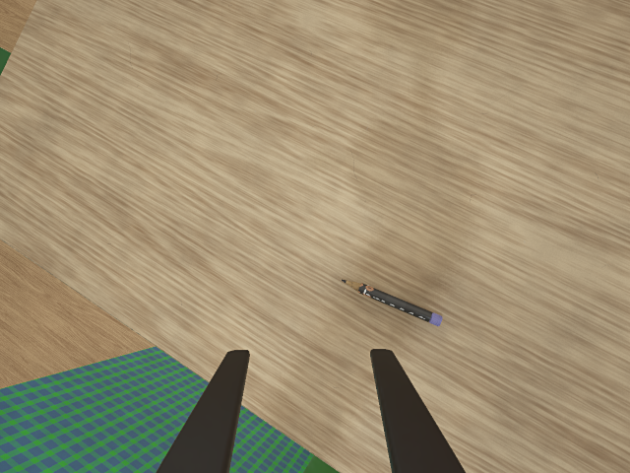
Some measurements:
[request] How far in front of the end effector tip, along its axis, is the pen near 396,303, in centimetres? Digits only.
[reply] 22.6
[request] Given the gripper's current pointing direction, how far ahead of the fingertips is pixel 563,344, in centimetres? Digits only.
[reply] 18.8
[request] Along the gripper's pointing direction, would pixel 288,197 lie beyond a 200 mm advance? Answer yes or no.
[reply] Yes.
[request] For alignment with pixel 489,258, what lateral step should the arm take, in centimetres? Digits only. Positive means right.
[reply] +15.8
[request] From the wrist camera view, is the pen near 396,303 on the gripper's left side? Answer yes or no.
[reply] No.
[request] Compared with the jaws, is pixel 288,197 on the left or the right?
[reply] left
